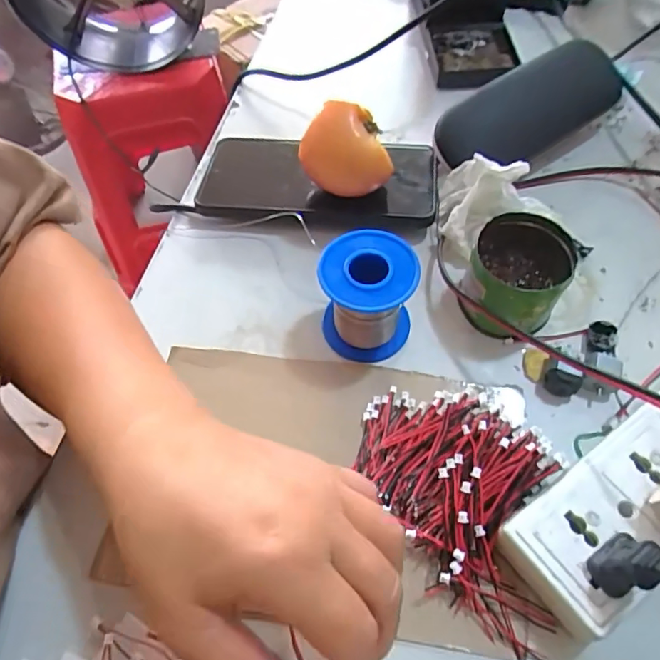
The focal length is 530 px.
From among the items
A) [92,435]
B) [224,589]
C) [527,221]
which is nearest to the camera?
[224,589]

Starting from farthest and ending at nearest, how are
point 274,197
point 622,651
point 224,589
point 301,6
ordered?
point 301,6
point 274,197
point 622,651
point 224,589

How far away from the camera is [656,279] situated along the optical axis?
339mm

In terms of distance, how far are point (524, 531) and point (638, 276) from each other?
0.195 metres

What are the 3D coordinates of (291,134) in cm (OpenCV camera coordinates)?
(-2.9, -15.1, 40.8)

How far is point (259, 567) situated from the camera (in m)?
0.176

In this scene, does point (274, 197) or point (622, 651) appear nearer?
point (622, 651)

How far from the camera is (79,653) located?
0.245m

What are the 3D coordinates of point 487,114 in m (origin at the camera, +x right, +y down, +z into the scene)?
(0.114, -0.156, 0.381)

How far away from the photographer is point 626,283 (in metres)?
0.340

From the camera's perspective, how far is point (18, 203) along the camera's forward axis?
0.906 feet

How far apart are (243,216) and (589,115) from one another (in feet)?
0.880

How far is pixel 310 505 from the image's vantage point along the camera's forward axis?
0.197m

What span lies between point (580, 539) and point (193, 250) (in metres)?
0.291

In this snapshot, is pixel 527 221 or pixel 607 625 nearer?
pixel 607 625

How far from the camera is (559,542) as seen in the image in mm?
237

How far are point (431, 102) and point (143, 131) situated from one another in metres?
0.724

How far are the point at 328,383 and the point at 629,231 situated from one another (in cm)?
23.3

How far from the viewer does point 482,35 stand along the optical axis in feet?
1.510

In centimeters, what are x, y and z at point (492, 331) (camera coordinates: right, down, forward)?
(9.9, 0.1, 32.2)

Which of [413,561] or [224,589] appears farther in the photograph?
[413,561]

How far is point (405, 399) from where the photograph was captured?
0.300 metres

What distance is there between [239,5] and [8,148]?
48.34 inches
